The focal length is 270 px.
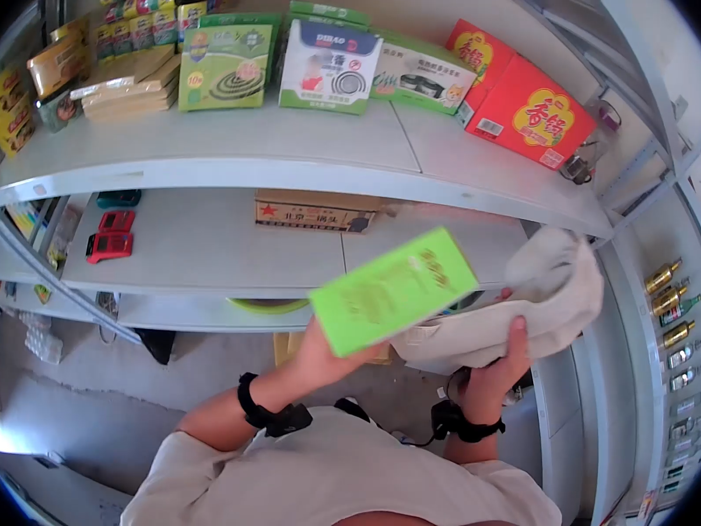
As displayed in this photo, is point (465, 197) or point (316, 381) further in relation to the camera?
point (465, 197)

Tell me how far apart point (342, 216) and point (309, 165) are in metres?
0.363

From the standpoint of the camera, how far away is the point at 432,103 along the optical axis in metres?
0.470

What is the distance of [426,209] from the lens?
2.934 ft

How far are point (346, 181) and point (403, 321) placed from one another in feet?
0.779

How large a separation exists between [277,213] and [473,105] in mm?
537

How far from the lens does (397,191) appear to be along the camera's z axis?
1.253 ft

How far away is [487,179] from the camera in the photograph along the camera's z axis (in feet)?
1.892

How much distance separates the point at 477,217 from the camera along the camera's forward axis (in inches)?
34.61

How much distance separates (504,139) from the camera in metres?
0.504

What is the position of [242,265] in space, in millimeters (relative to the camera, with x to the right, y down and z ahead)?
(-315, 8, 742)

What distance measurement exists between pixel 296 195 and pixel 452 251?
1.675 feet

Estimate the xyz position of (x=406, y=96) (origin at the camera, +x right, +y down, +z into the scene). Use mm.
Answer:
(110, -324, 446)

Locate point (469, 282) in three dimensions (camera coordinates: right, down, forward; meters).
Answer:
(0.092, 0.015, 0.193)

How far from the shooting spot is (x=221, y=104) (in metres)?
0.306

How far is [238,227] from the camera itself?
0.693 m

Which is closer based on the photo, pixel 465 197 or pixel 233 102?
pixel 233 102

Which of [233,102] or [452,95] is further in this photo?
[452,95]

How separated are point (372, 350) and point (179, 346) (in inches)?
53.27

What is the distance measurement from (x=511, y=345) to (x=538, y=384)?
121.9 cm

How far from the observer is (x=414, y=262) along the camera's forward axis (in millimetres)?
197
